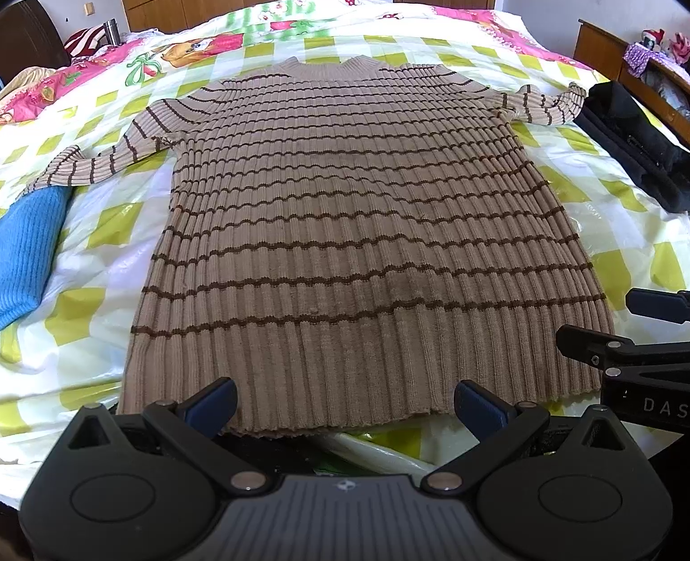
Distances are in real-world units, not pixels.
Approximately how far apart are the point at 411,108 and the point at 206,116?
0.824 ft

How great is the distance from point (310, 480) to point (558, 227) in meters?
0.276

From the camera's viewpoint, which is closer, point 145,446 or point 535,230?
point 145,446

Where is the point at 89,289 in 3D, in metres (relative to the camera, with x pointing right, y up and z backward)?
(-0.195, -0.003, -0.201)

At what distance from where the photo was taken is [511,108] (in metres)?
0.337

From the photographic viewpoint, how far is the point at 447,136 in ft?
1.045

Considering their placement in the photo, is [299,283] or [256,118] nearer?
[299,283]

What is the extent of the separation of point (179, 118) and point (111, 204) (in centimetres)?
14.7

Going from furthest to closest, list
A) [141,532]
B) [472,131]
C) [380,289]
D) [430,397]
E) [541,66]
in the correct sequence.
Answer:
[541,66], [472,131], [380,289], [430,397], [141,532]

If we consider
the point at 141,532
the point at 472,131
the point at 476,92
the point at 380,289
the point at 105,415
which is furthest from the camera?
the point at 476,92

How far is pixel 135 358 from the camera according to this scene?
0.153 metres

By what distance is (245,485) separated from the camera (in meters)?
0.056

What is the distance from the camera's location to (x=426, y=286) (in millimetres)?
197

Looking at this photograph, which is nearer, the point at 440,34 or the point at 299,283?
the point at 299,283

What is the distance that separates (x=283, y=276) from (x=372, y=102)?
28.0cm

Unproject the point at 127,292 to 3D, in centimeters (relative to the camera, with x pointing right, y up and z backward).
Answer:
(-15.6, -0.6, -20.3)

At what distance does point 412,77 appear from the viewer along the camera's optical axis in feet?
1.380

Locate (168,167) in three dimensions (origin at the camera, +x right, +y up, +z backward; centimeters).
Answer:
(-18.5, 12.3, -30.4)

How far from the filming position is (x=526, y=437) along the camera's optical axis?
0.229 feet

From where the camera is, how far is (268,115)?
0.350 m

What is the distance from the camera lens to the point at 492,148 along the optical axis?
11.86 inches

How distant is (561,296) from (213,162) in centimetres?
31.9

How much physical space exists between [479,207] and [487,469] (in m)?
0.230
